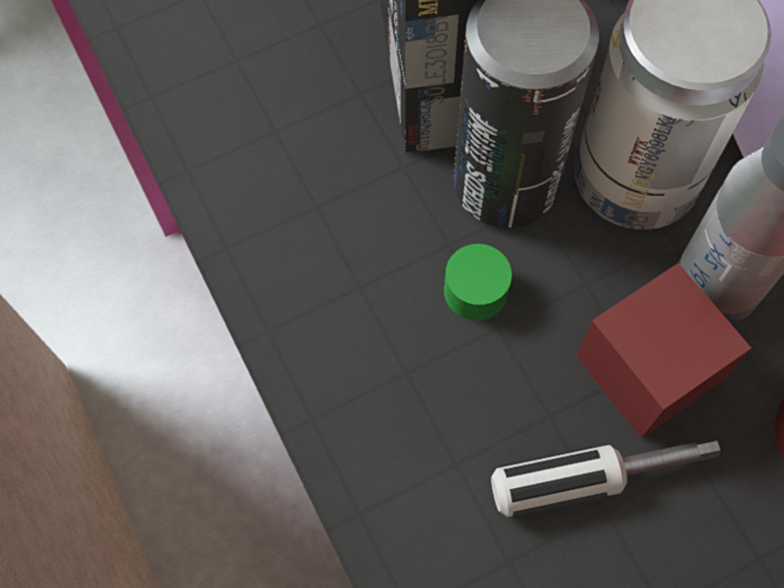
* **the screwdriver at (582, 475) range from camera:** 477 millimeters
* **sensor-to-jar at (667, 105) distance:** 443 millimeters
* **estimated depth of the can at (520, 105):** 438 millimeters
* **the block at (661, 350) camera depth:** 471 millimeters
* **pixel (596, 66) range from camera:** 583 millimeters
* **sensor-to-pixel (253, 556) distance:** 1280 millimeters
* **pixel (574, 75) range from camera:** 428 millimeters
